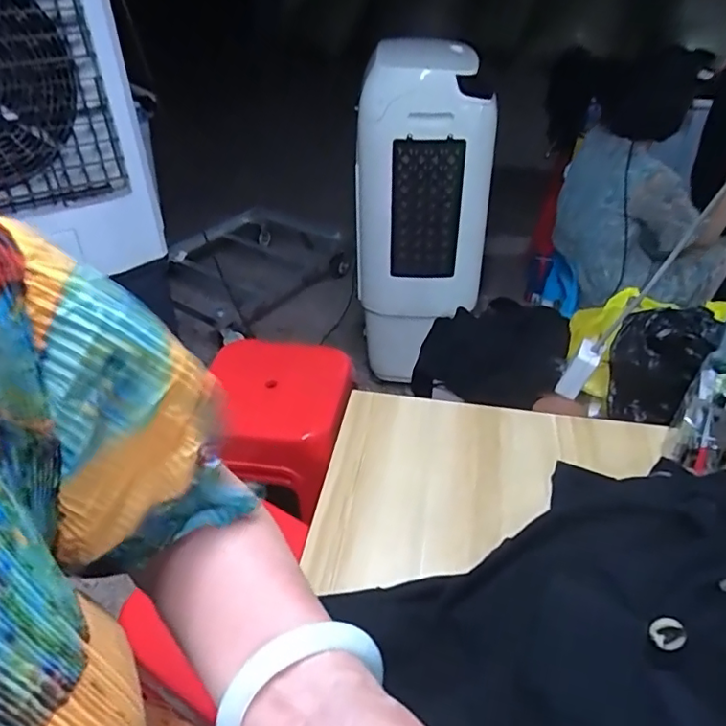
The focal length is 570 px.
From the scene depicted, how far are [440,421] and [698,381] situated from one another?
1.090 ft

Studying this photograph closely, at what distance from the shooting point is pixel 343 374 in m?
1.164

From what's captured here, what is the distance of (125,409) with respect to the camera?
0.729ft

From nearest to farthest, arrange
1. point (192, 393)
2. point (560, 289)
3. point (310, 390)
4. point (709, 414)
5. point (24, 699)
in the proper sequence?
point (24, 699) → point (192, 393) → point (709, 414) → point (310, 390) → point (560, 289)

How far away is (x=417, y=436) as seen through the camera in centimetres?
82.0

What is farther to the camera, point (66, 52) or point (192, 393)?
point (66, 52)

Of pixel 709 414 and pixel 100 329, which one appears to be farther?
pixel 709 414

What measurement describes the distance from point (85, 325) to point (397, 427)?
2.171ft

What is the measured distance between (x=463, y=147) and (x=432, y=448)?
852 mm

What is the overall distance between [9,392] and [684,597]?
0.497 m

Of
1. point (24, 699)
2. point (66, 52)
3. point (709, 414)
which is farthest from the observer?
point (66, 52)

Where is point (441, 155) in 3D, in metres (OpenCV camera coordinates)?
(0.190, -0.505, 1.385)

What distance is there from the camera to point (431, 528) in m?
0.700

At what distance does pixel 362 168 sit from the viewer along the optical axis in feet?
5.021

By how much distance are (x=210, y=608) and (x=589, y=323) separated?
0.984 metres

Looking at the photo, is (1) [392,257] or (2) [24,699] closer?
(2) [24,699]

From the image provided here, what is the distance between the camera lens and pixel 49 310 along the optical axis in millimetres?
195

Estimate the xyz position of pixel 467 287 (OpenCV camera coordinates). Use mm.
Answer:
(311, -223, 1689)

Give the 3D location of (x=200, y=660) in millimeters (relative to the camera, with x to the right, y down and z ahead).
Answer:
(-74, 135, 258)

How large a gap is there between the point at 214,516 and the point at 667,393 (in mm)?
739

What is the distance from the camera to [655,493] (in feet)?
1.930

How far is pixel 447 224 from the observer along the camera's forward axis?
151.4 centimetres

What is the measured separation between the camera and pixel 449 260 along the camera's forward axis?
154.5 centimetres
